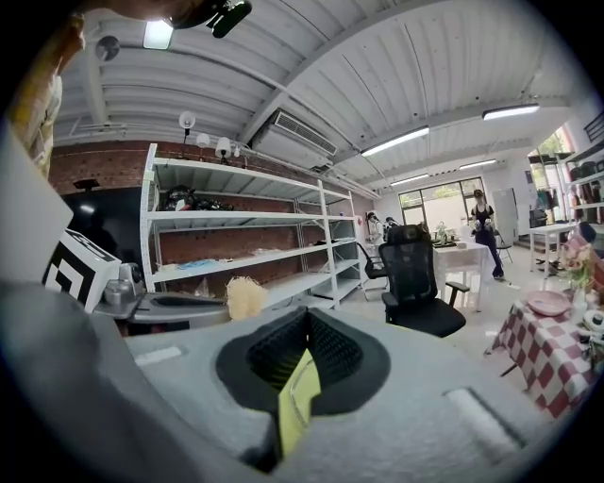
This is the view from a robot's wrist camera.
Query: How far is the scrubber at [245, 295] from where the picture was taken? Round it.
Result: 14 cm.
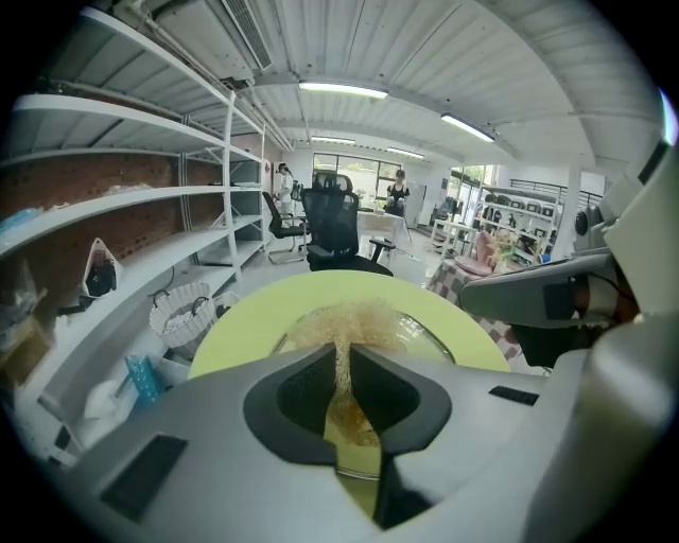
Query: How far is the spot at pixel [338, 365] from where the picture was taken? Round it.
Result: 10 cm.
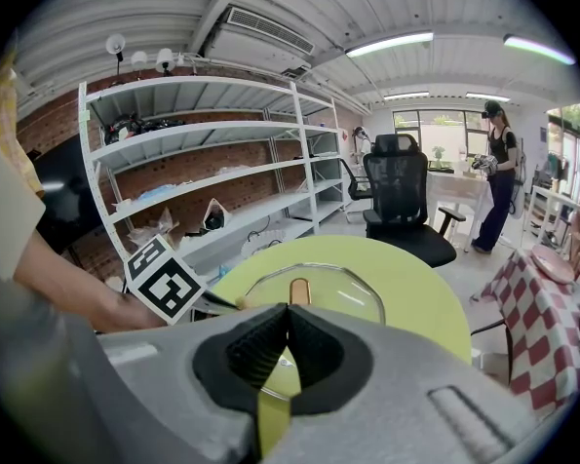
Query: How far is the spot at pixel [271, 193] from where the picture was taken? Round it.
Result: 226 cm.
